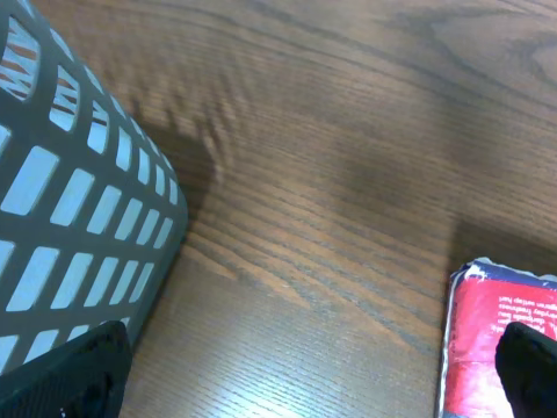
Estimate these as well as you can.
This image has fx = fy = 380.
the large grey plastic basket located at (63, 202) z-depth = 5.9 inches
side offset from the gripper to the large grey plastic basket = Left 3.9 inches
